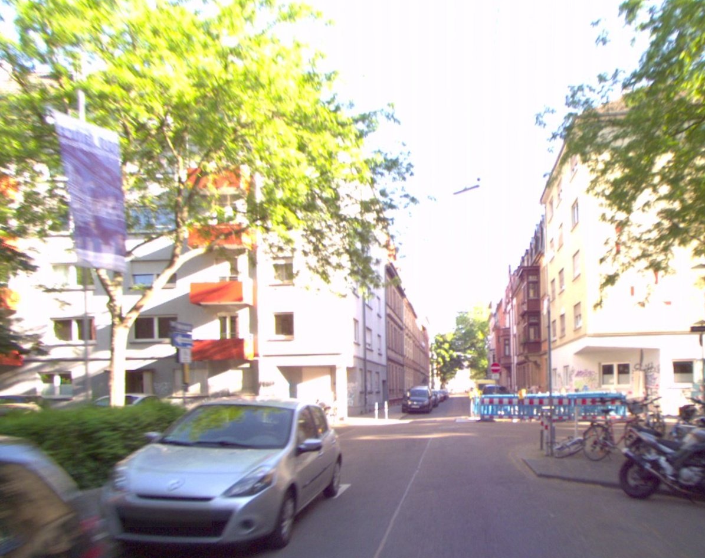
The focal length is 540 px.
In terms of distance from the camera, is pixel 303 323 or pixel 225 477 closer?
pixel 225 477

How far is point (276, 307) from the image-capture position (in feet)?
93.2

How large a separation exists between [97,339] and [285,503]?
32310 mm

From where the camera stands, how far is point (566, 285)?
30.1 metres

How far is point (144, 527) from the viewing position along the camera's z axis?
466 centimetres

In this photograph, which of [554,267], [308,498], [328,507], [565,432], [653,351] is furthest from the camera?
[554,267]

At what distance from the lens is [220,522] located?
4.67 m

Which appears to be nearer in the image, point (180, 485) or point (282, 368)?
point (180, 485)

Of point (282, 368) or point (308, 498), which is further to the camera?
point (282, 368)

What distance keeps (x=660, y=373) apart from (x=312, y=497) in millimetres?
22636

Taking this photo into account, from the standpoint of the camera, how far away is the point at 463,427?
19.1 m

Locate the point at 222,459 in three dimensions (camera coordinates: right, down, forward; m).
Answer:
(-1.31, 1.87, 5.67)

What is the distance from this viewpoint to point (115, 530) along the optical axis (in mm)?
4669

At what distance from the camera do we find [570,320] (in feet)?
94.3

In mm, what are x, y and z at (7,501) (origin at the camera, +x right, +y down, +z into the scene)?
(-1570, 1046, 2688)

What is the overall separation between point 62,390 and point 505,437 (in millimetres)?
23953

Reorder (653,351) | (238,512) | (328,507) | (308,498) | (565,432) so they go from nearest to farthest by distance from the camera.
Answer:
(238,512) < (308,498) < (328,507) < (565,432) < (653,351)

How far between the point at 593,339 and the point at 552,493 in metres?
19.1

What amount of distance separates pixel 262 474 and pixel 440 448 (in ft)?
30.4

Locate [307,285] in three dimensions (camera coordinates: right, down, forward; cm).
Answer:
(-179, 39, 2549)

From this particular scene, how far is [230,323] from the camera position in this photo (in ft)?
94.7

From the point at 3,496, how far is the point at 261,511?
2554 millimetres

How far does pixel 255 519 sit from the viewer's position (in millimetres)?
4762
